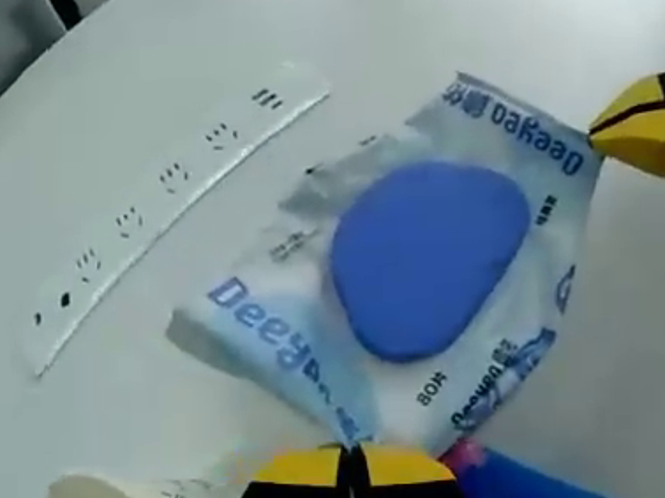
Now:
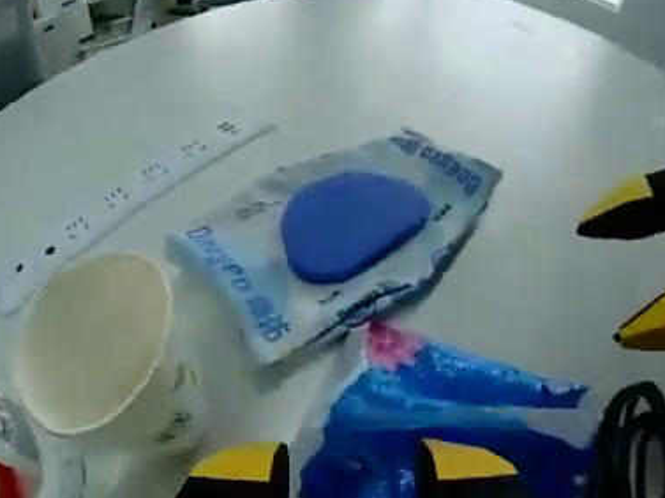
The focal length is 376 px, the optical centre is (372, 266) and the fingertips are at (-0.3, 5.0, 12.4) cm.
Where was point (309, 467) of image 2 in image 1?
out of view
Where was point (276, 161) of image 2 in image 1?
[310, 160]
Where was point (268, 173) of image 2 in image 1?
[301, 181]
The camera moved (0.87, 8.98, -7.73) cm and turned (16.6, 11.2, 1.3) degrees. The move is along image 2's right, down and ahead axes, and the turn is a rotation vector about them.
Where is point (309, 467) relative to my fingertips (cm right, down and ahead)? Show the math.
Same point in image 1: out of view, so can't triangulate
Depth ≈ 15.2 cm
Right of the camera ≈ -2.9 cm
Down from the camera ≈ 9.1 cm
From the fingertips = (right, down, depth) - fingertips = (-2.9, 9.1, 15.2) - (-0.3, 5.0, 12.4) = (-2.6, 4.1, 2.8) cm
Between the fingers? no
